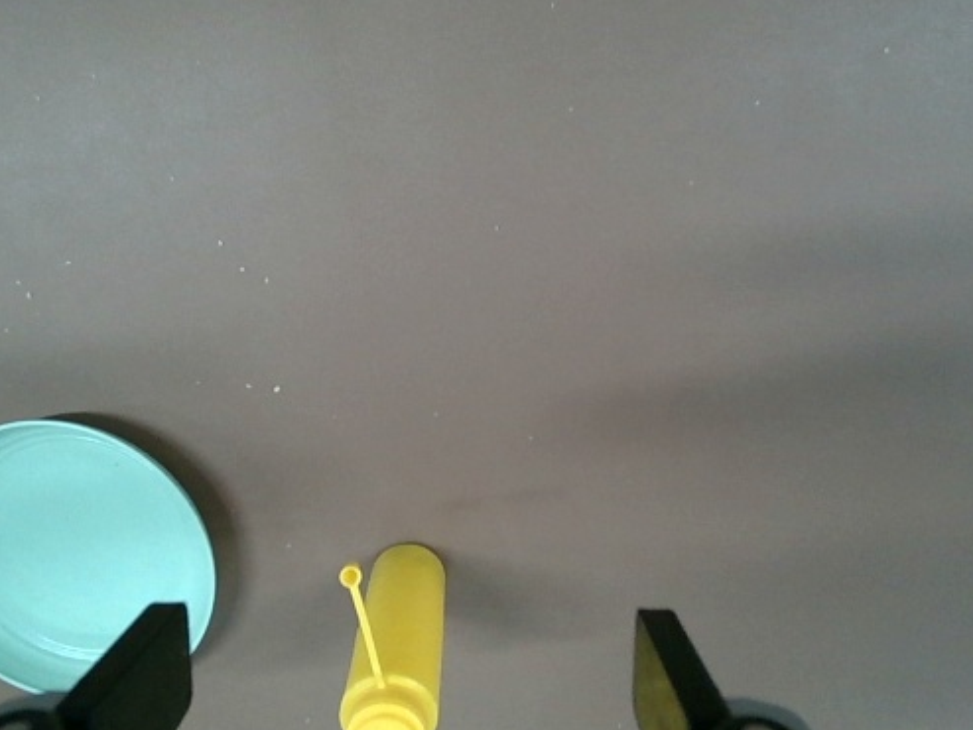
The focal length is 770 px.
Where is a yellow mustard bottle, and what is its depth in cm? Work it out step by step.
Location: (390, 656)
Opposite edges: (351, 670), (440, 670)
Apparent span = 440 - 351 = 89 px
Physical span ~ 4.5 cm
Distance = focal length * physical span / apparent span = 770 * 4.5 / 89 = 38.9 cm
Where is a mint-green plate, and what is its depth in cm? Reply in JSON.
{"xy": [60, 549], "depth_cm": 50.5}
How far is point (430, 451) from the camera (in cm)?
47.9
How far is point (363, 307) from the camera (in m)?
0.46
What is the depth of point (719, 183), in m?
0.43
